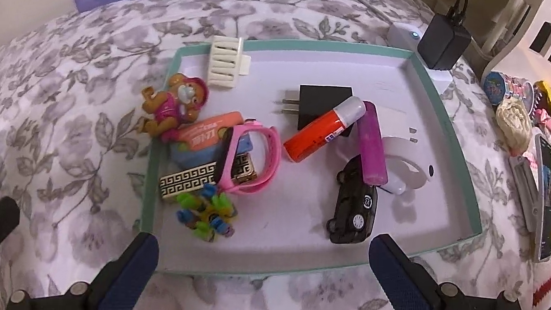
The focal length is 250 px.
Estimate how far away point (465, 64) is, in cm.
30.6
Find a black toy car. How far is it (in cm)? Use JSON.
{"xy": [352, 224], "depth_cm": 16.7}
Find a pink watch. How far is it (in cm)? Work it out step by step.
Position in the image: (230, 142)
Endpoints: (239, 193), (259, 122)
Span in the image = sqrt((259 - 239)**2 + (193 - 122)**2) = 74 px
Physical span ~ 5.9 cm
Distance = focal length * physical span / span in the image = 250 * 5.9 / 74 = 19.9 cm
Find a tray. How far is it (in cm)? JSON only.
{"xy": [281, 235], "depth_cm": 19.8}
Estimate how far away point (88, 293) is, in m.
0.059
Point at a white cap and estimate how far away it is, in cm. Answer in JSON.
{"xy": [350, 110], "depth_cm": 19.2}
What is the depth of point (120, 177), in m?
0.224
